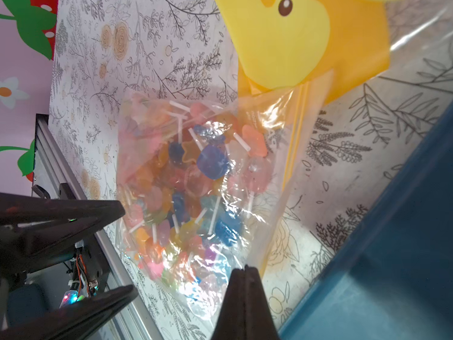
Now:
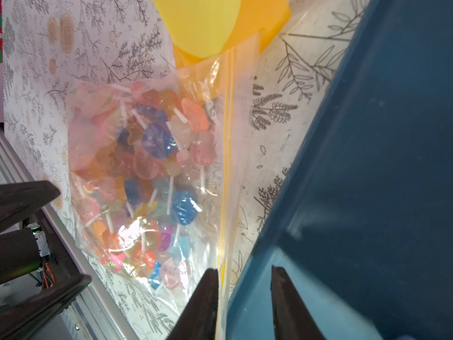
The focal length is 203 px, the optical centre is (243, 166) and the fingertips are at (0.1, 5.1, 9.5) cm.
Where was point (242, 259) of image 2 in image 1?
[289, 290]
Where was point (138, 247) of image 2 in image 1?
[180, 260]
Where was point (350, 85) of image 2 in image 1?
[441, 139]
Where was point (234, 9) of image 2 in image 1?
[318, 50]
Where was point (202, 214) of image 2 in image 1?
[248, 238]
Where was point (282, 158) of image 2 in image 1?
[347, 198]
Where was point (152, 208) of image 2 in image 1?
[199, 224]
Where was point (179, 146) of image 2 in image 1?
[234, 170]
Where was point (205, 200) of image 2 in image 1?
[253, 224]
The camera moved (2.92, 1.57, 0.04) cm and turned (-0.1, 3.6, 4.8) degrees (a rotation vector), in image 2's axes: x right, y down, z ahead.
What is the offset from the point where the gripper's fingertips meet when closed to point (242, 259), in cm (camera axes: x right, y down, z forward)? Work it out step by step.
Match in image 1: (289, 290)
Lens distortion: small
Corrected for the turn = (289, 290) rotated by (0.1, -3.6, -4.8) degrees = (286, 284)
Disparity in x = 286 - 242 = 44 px
Pixels from centre = 286 - 243 = 43 px
Depth = (focal length × move right - pixels from centre × move ahead) / disparity = (203 × 2.92 - 43 × 0.04) / 44 = (592.76 - 1.72) / 44 = 591.04 / 44 = 13.4 cm
Right of the camera ≈ -0.1 cm
Down from the camera ≈ 5.8 cm
Offset = (right, down, depth) - fingertips = (-0.1, 5.8, 13.4) - (0.1, 5.1, 9.5) = (-0.2, 0.7, 3.9) cm
Between the fingers? no
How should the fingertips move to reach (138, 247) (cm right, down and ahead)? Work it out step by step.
Match in image 1: (180, 260)
Lens distortion: small
Corrected for the turn = (180, 260) rotated by (0.1, -3.6, -4.8) degrees = (174, 267)
Disparity in x = 174 - 138 = 36 px
Pixels from centre = 174 - 243 = -69 px
Depth = (focal length × move right - pixels from centre × move ahead) / disparity = (203 × 2.92 - (-69) × 0.04) / 36 = (592.76 - (-2.76)) / 36 = 595.52 / 36 = 16.5 cm
Right of the camera ≈ -8.5 cm
Down from the camera ≈ 6.2 cm
Offset = (right, down, depth) - fingertips = (-8.5, 6.2, 16.5) - (0.1, 5.1, 9.5) = (-8.6, 1.1, 7.0) cm
Between the fingers? no
